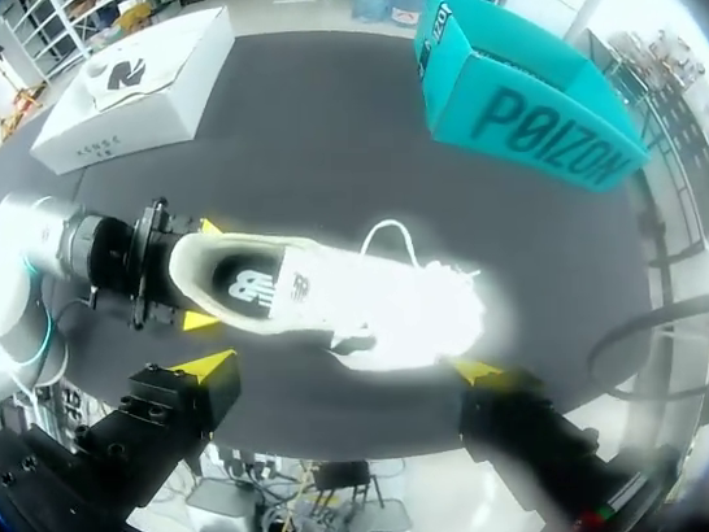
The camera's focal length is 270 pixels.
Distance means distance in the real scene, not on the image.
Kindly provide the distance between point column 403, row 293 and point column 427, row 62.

About 370 mm apart.

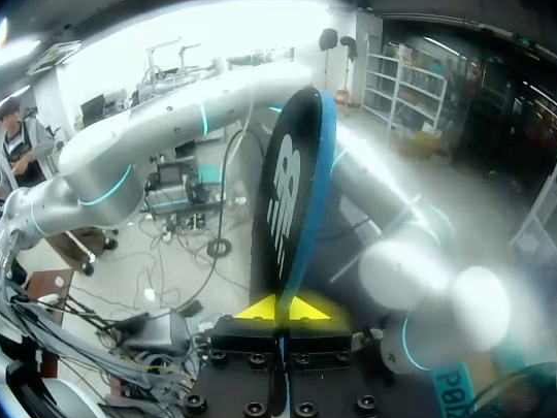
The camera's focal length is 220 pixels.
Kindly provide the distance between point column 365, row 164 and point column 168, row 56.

About 4039 mm apart.

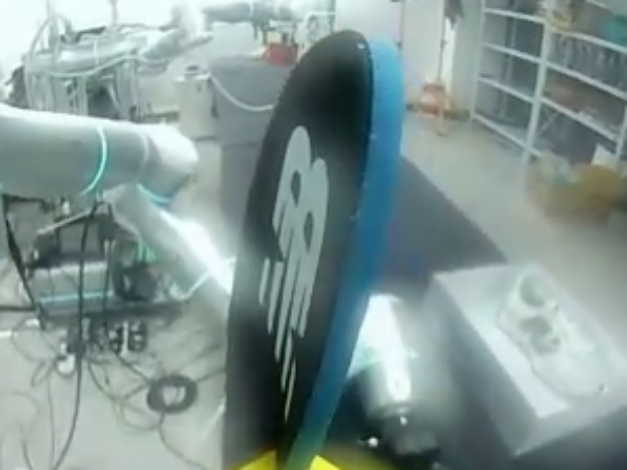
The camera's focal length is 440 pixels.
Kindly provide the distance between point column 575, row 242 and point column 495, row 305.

About 2489 mm apart.

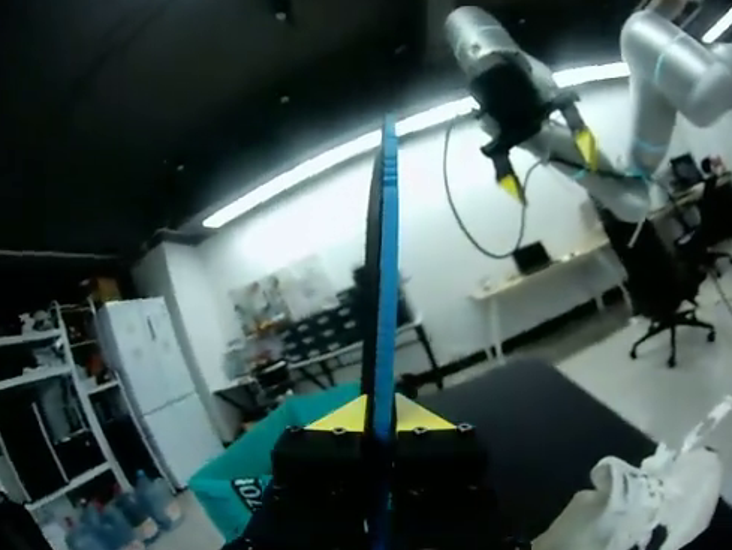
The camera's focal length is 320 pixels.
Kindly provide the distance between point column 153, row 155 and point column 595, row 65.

About 4909 mm apart.

